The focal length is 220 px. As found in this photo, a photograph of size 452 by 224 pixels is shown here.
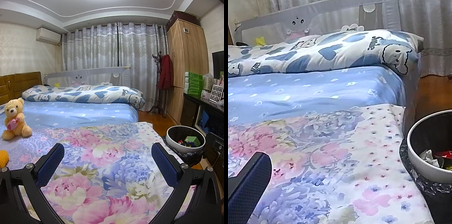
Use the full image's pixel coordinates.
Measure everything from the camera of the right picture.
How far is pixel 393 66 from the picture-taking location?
102.0 centimetres

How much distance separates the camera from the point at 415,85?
4.556 feet

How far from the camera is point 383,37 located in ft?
3.67

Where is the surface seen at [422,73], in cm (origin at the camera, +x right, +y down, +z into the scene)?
(97.0, -44.3, 241.5)

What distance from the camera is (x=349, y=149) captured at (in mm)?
431

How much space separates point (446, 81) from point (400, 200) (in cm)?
217.8

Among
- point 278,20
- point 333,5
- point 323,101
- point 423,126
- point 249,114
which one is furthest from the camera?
point 278,20

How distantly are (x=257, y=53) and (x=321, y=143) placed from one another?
5.450 feet

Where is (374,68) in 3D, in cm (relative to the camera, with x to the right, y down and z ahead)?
(16.5, -20.8, 103.1)

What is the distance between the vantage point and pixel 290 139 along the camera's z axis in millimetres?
507

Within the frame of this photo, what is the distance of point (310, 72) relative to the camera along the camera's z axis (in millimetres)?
1275

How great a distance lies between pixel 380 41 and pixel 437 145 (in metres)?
0.78

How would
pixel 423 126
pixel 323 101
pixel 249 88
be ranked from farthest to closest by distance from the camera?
1. pixel 249 88
2. pixel 323 101
3. pixel 423 126

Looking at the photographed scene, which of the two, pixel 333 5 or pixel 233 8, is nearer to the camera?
pixel 333 5

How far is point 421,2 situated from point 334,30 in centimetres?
104.3

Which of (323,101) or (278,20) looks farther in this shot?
(278,20)

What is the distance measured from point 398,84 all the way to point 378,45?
0.23 meters

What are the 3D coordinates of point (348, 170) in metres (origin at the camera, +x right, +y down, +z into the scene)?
(0.013, 0.102, 0.373)

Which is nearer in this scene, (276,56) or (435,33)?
(276,56)

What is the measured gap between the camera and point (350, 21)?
1.76 m

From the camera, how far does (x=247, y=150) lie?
1.608 feet

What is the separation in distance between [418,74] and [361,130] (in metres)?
1.22

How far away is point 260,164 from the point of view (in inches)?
4.11
